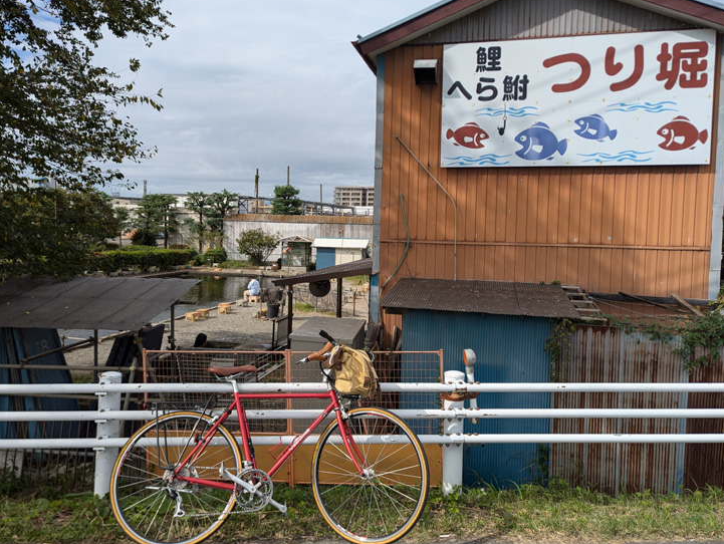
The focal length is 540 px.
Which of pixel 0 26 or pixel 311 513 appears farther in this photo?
pixel 0 26

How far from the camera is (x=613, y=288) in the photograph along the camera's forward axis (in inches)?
350

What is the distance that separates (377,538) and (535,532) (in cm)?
106

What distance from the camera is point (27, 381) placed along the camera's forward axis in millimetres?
8204

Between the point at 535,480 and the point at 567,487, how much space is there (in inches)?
33.2

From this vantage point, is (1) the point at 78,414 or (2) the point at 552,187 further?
(2) the point at 552,187

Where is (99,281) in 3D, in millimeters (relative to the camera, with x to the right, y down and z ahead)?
(-4608, 167, 9580)

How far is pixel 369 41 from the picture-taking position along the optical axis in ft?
30.5

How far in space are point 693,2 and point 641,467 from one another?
6.82 meters

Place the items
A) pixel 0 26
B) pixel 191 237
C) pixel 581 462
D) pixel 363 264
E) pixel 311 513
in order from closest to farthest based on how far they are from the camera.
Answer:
pixel 311 513 < pixel 581 462 < pixel 0 26 < pixel 363 264 < pixel 191 237

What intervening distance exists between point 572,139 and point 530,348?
4.03 metres

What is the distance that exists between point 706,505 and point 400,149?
7.05m

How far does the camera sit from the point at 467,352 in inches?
178

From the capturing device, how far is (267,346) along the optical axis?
1553 cm

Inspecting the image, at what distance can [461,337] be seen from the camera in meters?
6.98

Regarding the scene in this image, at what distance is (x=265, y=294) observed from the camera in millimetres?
21511

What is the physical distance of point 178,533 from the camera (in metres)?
3.39

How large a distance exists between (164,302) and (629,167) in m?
7.75

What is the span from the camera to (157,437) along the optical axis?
11.7 ft

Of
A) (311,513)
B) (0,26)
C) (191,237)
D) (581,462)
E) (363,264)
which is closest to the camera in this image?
(311,513)

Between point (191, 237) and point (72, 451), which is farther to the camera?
point (191, 237)

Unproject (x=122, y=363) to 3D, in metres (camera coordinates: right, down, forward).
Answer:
(-4.14, 1.58, 9.39)

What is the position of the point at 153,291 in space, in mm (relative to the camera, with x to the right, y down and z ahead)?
(-3480, 326, 9069)
